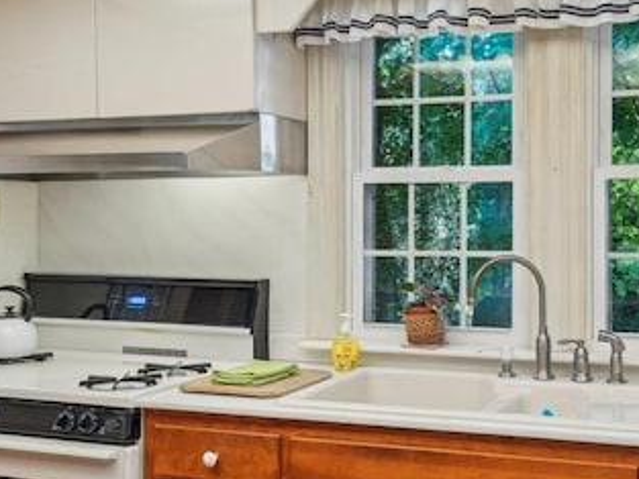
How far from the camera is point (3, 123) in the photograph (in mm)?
3130

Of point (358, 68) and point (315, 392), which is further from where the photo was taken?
point (358, 68)

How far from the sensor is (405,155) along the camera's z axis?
9.43ft

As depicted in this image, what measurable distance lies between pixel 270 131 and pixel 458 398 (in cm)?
104

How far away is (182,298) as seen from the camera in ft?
10.0

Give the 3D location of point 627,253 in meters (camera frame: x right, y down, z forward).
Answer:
(0.97, 0.05, 2.52)

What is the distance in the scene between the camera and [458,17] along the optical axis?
102 inches

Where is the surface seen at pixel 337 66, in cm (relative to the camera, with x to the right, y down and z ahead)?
(7, -59, 287)

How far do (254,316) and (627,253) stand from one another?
1.26 metres

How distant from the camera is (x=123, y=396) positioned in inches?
94.5

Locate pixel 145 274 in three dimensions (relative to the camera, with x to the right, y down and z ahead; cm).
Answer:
(-62, 13, 318)

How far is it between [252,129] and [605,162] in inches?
44.2

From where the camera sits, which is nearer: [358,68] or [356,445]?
[356,445]

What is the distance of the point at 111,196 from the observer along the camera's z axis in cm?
324

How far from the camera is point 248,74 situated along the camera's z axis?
8.79 feet

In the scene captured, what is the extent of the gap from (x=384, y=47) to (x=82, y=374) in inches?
57.9

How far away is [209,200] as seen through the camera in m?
3.06

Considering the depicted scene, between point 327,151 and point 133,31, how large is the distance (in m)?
0.74

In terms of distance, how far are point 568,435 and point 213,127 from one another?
4.98ft

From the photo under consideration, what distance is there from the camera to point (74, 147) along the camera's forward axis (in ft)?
9.71
